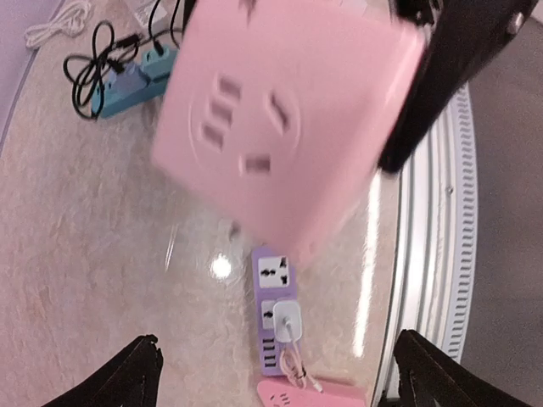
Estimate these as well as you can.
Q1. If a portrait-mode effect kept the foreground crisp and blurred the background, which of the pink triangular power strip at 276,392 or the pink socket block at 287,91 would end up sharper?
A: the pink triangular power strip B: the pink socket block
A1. B

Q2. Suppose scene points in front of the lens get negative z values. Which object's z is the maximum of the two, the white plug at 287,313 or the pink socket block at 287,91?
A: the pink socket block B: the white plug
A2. A

